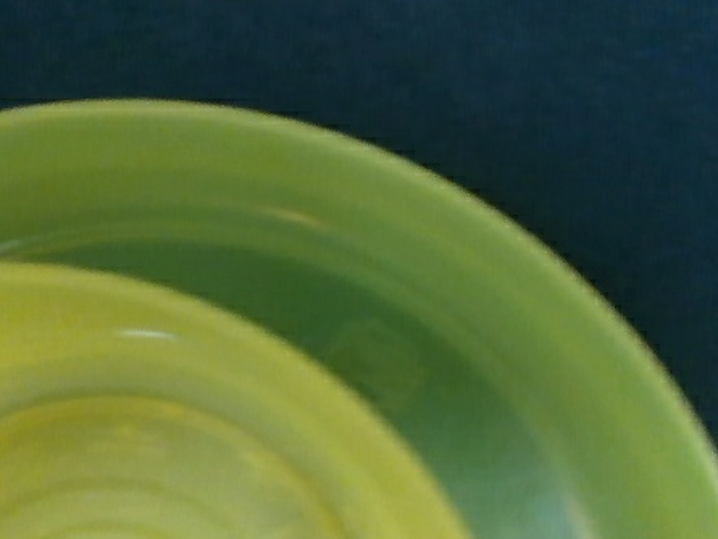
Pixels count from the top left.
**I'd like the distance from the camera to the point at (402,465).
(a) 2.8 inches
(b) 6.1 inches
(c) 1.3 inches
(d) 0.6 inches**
(b)

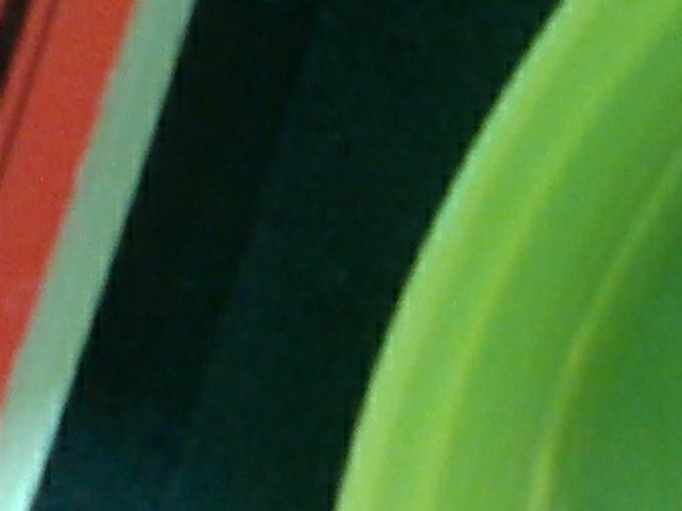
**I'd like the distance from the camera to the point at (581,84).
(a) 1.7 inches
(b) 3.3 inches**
(b)

